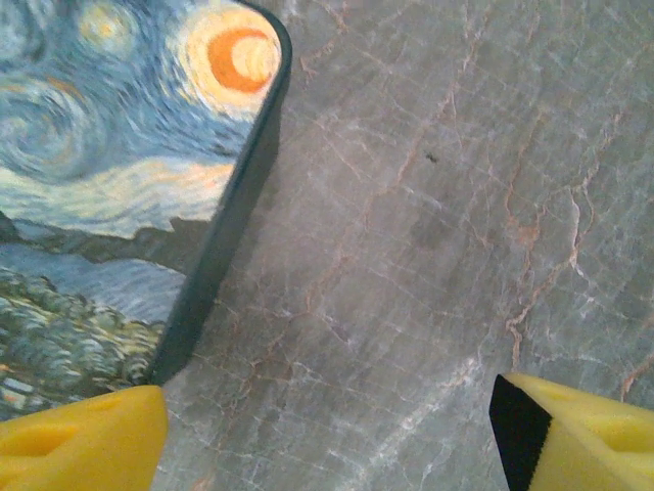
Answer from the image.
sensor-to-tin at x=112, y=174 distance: 10.6 cm
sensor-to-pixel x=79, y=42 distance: 10.8 cm
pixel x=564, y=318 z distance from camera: 19.8 cm
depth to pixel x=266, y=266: 18.2 cm
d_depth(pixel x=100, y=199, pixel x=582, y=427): 3.8 cm
